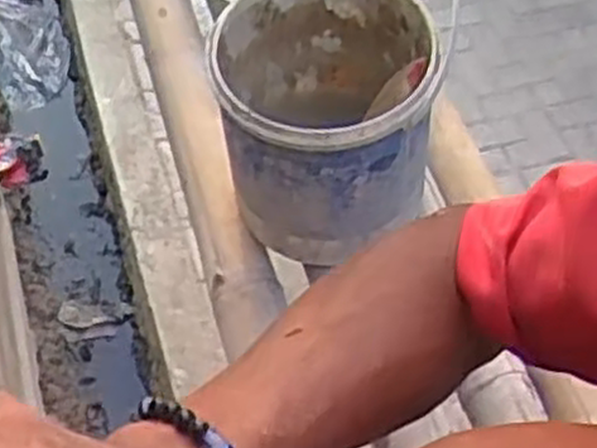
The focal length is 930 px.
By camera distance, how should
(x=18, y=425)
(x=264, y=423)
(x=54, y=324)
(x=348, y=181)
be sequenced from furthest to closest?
(x=54, y=324) > (x=348, y=181) > (x=264, y=423) > (x=18, y=425)

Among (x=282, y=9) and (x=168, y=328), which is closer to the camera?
(x=282, y=9)

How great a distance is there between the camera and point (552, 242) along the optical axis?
384mm

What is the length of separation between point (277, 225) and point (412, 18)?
0.642 ft

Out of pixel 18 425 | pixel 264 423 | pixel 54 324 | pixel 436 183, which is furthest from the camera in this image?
pixel 54 324

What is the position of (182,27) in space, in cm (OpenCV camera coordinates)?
(-11.8, -20.1, 93.8)

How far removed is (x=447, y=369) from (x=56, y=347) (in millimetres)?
2168

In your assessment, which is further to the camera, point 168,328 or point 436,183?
point 168,328

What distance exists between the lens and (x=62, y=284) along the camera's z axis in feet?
8.35

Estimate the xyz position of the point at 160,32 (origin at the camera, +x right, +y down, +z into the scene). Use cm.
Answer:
(-14.0, -19.5, 93.3)

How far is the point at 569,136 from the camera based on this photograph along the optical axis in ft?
8.47

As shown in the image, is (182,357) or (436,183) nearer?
(436,183)

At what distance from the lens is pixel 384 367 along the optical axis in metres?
0.38

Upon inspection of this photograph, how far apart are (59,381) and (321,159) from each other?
192.0 centimetres

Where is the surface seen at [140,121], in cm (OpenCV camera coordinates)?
(-42.9, -27.8, 250.1)

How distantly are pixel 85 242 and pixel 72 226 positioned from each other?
2.56 inches

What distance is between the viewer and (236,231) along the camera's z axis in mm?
807

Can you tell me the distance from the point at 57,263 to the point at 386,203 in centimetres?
197.4

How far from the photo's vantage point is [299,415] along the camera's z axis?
35.1 centimetres

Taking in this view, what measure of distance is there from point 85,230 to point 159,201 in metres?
0.32

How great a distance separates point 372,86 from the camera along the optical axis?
0.82 meters

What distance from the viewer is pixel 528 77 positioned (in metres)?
2.55

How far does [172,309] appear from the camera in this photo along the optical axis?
2.22 meters
